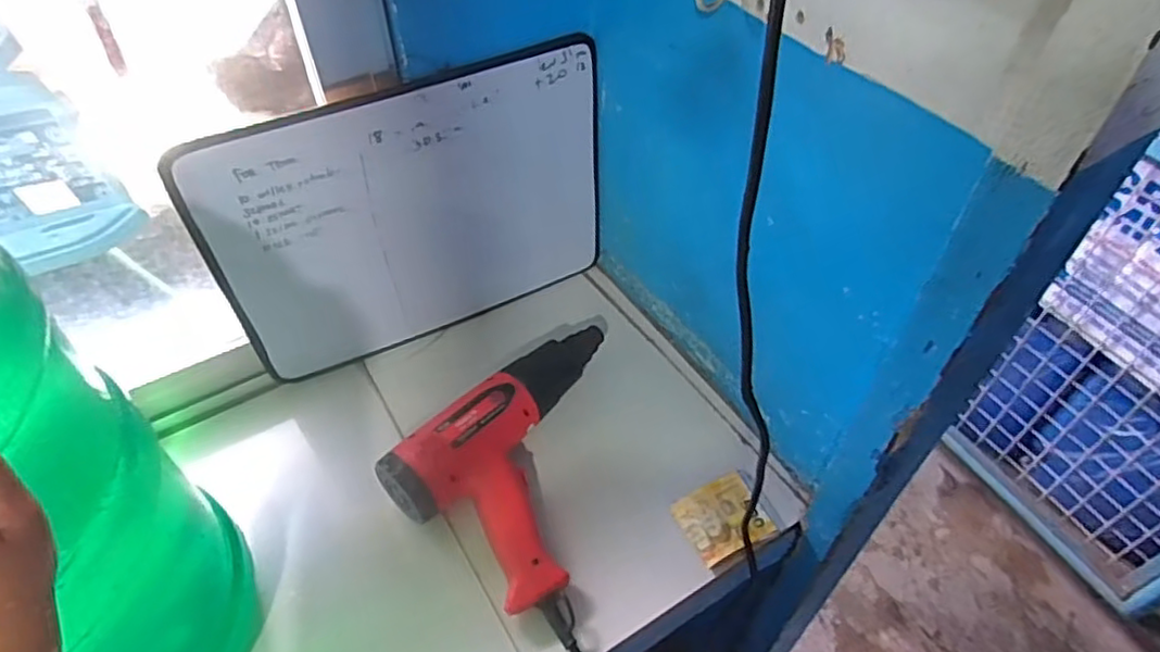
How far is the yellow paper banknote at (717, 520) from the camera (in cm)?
62.5
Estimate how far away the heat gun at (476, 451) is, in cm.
64.3
